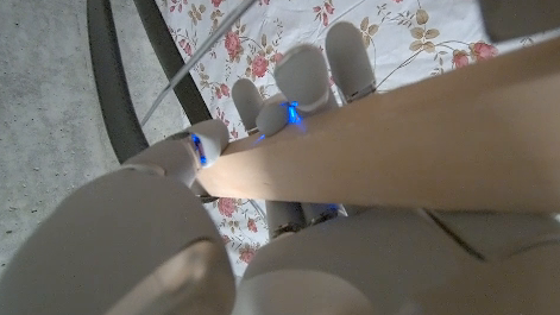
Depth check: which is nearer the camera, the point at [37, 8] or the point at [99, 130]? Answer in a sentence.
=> In this photo, of the point at [37, 8] and the point at [99, 130], the one closer to the camera is the point at [37, 8].
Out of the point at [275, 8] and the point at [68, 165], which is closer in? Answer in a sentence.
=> Of the point at [275, 8] and the point at [68, 165], the camera is closer to the point at [275, 8].
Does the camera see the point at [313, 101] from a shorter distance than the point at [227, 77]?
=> yes
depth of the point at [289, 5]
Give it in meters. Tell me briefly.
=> The scene depth at the point at [289, 5] is 0.574 metres.
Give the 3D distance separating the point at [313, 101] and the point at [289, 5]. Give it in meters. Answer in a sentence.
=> Measured point to point, the point at [313, 101] and the point at [289, 5] are 0.561 metres apart.
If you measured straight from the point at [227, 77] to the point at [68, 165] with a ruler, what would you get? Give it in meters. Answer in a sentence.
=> The distance of the point at [227, 77] from the point at [68, 165] is about 0.470 metres.
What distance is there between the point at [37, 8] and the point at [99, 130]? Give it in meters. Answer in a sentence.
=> The straight-line distance between the point at [37, 8] and the point at [99, 130] is 0.291 metres.
